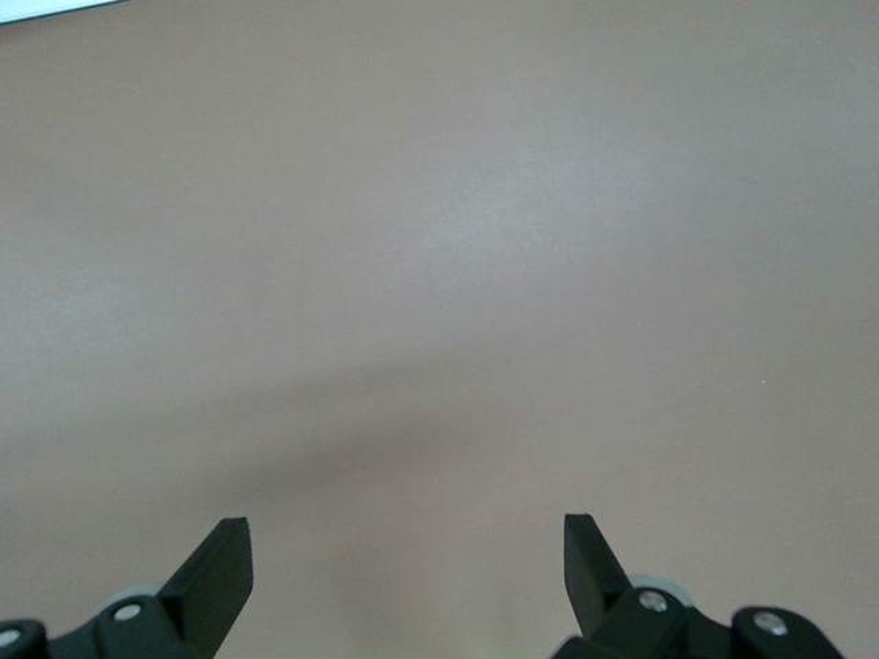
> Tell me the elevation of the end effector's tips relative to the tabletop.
488 mm
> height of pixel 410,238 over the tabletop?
0 mm
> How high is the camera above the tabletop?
646 mm
